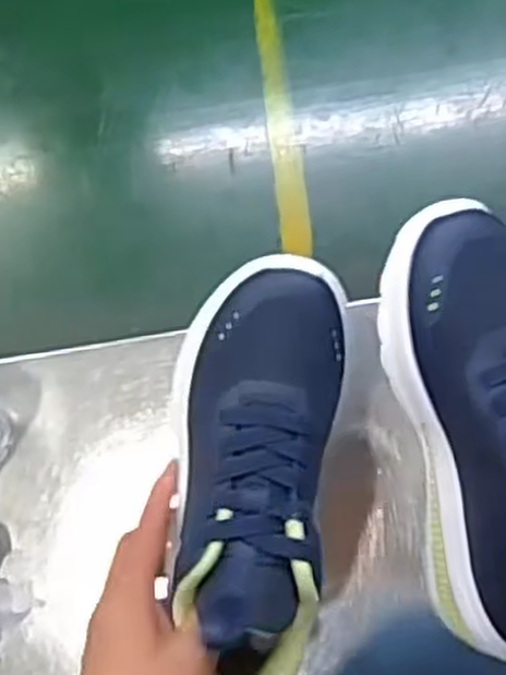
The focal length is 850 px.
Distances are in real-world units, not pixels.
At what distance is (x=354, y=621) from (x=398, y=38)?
15.24 inches

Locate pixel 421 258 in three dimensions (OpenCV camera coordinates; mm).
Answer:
(76, -36, 380)

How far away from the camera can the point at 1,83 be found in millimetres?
613

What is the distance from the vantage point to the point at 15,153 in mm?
607

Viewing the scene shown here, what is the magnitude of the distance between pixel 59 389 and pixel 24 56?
9.72 inches

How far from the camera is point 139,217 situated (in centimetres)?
60.3

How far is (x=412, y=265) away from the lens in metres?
0.383

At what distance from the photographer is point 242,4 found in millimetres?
600

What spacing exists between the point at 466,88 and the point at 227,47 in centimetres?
17.7

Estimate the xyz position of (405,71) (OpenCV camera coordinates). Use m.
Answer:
(0.109, -0.191, 0.586)

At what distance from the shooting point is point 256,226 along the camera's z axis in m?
0.589

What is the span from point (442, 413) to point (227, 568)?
0.115 m

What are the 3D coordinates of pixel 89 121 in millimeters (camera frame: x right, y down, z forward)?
(-118, -157, 607)

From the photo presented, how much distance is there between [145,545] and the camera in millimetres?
431

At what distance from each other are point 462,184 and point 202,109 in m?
0.193

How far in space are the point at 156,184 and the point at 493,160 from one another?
0.238m

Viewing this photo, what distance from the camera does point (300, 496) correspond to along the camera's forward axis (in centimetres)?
39.7

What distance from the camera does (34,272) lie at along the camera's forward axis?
2.018ft
